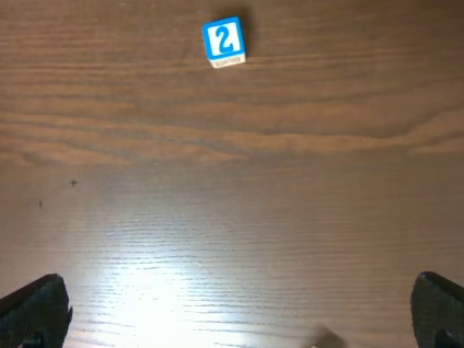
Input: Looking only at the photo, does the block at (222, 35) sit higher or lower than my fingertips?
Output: higher
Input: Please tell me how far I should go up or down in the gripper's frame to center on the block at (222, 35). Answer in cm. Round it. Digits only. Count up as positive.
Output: 5
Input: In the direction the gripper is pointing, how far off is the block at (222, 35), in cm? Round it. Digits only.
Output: 22
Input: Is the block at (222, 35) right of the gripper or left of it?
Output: left
